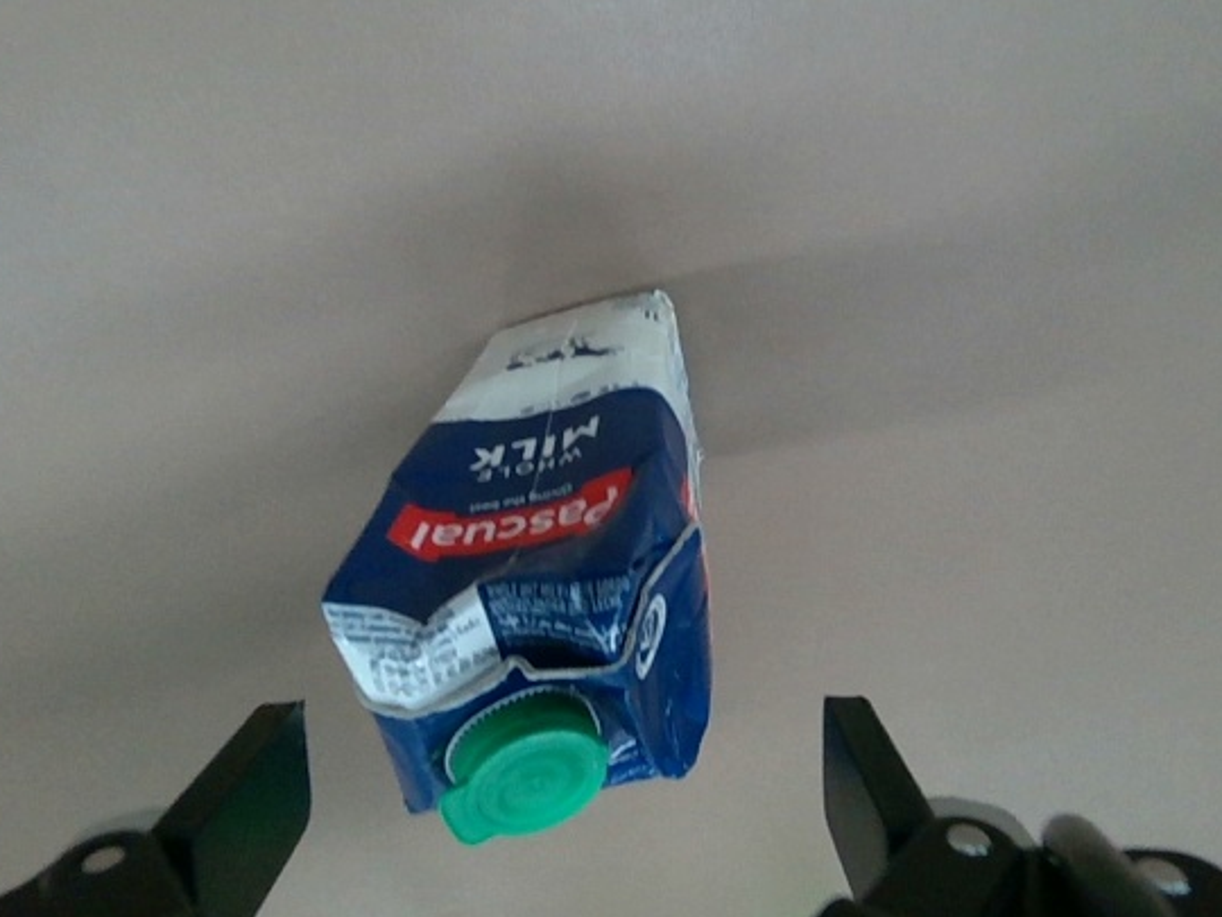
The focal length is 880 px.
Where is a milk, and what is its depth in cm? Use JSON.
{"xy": [539, 562], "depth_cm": 17.1}
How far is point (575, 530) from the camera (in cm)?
18.1
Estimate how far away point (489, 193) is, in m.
0.334
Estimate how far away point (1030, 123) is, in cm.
32.3
